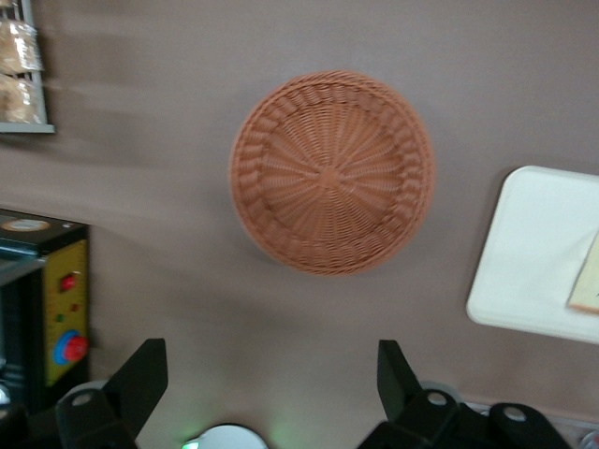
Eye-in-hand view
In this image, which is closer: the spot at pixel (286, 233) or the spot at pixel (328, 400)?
Looks like the spot at pixel (286, 233).
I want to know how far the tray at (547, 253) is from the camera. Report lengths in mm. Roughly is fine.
Its depth is about 578 millimetres.
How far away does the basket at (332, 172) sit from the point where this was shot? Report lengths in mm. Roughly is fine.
Looks like 561 millimetres.
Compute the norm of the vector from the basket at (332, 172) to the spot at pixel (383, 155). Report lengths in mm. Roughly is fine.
They're about 80 millimetres apart.
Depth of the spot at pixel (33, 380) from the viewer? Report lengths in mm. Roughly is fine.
It's 573 millimetres away.
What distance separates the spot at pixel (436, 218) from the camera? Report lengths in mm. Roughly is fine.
The spot at pixel (436, 218) sits about 579 millimetres away.
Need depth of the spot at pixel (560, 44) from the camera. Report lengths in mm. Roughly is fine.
Roughly 503 millimetres.
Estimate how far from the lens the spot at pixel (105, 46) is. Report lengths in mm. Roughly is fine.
About 552 millimetres.
